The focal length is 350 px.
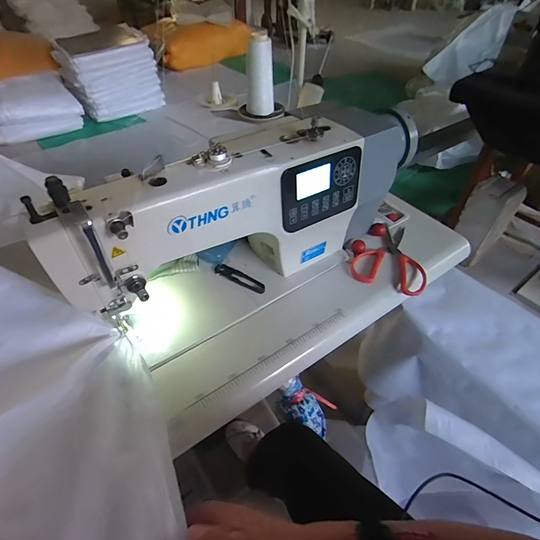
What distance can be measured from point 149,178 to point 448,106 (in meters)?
2.294

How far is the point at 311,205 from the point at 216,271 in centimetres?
21.3

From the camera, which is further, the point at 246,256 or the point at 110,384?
the point at 246,256

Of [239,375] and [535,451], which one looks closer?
[239,375]

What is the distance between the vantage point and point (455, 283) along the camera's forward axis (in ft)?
2.960

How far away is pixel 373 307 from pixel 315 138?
29.4cm

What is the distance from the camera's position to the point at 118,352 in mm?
506

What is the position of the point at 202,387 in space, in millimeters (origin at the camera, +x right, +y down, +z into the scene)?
(-93, 161, 482)

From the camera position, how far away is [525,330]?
0.814 m

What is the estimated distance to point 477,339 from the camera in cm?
81.0

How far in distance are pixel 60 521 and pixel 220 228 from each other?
1.205 ft

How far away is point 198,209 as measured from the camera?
17.46 inches

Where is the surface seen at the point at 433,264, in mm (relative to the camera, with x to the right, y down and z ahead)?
(365, -12, 786)

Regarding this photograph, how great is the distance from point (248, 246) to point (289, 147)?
0.775ft

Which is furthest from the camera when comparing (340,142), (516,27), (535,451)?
(516,27)

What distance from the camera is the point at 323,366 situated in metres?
1.288

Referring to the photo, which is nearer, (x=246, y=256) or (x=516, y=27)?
(x=246, y=256)

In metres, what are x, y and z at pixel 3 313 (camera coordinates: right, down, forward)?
(-0.355, 0.058, 0.469)

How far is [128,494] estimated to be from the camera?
371 millimetres

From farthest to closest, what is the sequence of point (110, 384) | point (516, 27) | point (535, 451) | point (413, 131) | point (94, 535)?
point (516, 27)
point (535, 451)
point (413, 131)
point (110, 384)
point (94, 535)

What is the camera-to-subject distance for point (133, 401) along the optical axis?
44.0cm

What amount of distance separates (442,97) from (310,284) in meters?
2.285

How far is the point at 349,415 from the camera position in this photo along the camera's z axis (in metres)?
1.221
